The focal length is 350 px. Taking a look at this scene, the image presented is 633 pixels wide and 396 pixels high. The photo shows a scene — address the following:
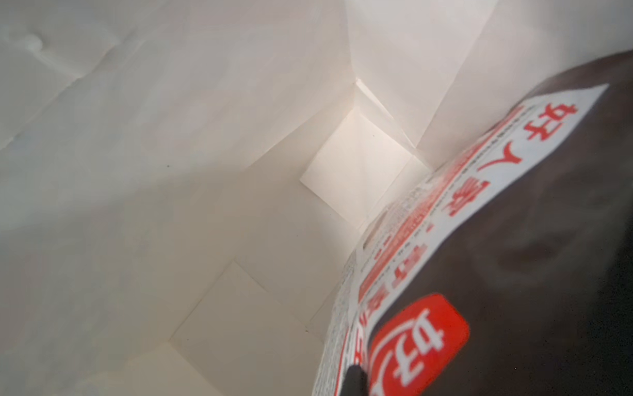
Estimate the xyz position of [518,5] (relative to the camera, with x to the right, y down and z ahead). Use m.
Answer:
(0.062, -0.054, 0.096)

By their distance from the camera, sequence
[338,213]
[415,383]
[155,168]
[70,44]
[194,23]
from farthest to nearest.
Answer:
1. [338,213]
2. [155,168]
3. [194,23]
4. [70,44]
5. [415,383]

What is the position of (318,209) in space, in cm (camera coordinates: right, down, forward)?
(0.4, 1.1, 34.7)

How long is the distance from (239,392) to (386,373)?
11.99 inches

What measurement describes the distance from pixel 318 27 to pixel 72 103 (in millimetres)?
105

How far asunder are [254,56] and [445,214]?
0.363 feet

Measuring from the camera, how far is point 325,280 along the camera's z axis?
0.341 m

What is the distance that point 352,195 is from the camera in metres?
0.342

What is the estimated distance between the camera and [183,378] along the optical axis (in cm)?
34.0

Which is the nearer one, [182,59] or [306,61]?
[182,59]

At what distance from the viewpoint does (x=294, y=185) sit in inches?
13.75

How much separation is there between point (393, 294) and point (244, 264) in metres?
0.270

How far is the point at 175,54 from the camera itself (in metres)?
0.131

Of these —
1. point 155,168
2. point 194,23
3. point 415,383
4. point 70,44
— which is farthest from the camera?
point 155,168

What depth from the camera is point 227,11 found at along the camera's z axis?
0.130 metres

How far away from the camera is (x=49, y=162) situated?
12.9 centimetres

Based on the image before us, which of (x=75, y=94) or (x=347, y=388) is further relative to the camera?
(x=75, y=94)

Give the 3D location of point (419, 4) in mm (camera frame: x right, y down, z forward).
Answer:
(41, -71, 129)

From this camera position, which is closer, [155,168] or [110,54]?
[110,54]

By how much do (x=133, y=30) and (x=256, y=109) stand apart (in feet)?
0.277

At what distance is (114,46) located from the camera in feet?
0.370

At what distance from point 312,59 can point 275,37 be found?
0.037 m

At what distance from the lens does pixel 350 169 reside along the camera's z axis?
342 mm
